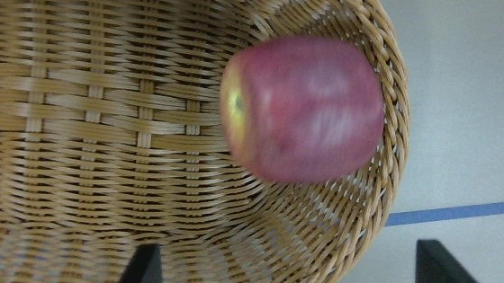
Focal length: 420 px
In gripper coordinates, how is the apple at [301, 80] offset from the fingertips?

1.3cm right, 6.1cm up, 6.8cm forward

